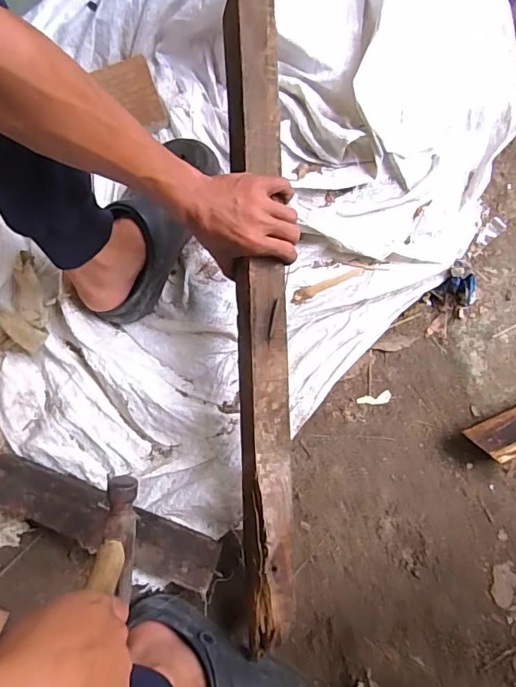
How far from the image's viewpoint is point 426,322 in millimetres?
709

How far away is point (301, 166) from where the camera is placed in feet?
2.262

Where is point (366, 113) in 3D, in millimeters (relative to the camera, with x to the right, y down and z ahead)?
(147, -315, 652)

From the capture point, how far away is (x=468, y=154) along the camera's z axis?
0.730m

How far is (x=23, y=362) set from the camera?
692 millimetres

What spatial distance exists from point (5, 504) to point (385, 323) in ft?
1.814

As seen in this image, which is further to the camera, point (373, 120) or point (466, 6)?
point (466, 6)

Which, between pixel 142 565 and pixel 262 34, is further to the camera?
pixel 142 565

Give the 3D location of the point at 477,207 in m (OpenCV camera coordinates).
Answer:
(0.339, -0.210, 0.741)

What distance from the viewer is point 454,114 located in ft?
2.381

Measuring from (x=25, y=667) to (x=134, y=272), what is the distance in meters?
0.462

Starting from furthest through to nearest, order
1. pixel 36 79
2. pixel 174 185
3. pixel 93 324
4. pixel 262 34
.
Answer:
pixel 93 324, pixel 262 34, pixel 174 185, pixel 36 79

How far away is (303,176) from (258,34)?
0.204 metres

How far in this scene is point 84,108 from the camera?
35.2 centimetres

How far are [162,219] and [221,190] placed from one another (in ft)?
0.521

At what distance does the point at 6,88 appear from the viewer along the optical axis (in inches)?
12.16

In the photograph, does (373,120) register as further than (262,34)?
Yes

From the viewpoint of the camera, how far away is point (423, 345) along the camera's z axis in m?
0.708

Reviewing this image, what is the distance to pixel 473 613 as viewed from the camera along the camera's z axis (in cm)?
65.0

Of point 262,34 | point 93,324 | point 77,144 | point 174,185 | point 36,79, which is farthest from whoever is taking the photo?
point 93,324

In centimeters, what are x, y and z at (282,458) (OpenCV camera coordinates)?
(2.7, 13.0, 55.8)

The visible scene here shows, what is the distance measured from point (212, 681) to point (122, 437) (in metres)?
0.307

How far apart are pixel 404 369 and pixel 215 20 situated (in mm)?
570
